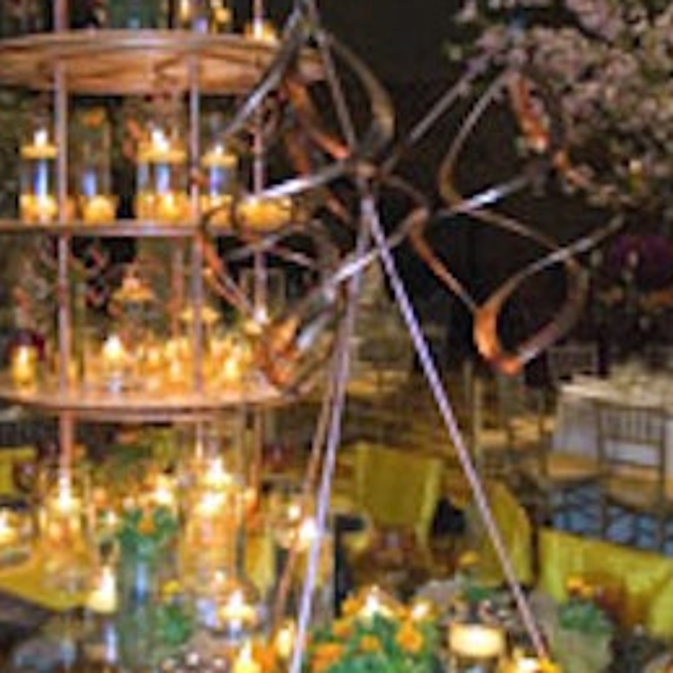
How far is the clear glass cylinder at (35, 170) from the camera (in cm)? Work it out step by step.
Edge pixels: (38, 127), (38, 224)
True size ≈ 24.2 cm
Apparent size = 224 − 127 = 97 px
Focal length ≈ 1100 px
Distance from the camera = focal length × true size ÷ apparent size = 1100 × 24.2 ÷ 97 = 274.4 cm
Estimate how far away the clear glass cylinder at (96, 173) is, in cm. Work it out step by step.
Edge pixels: (87, 107), (96, 225)
True size ≈ 30.1 cm
Apparent size = √((96 − 87)² + (225 − 107)²) = 118 px
Distance from the camera = focal length × true size ÷ apparent size = 1100 × 30.1 ÷ 118 = 280.6 cm
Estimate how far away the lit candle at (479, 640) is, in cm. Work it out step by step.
Edge pixels: (447, 643), (505, 643)
True size ≈ 10.4 cm
Apparent size = 505 − 447 = 58 px
Distance from the camera = focal length × true size ÷ apparent size = 1100 × 10.4 ÷ 58 = 197.2 cm
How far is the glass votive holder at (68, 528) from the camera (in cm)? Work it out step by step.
Edge pixels: (66, 458), (66, 595)
True size ≈ 34.5 cm
Apparent size = 595 − 458 = 137 px
Distance from the camera = focal length × true size ÷ apparent size = 1100 × 34.5 ÷ 137 = 277.0 cm
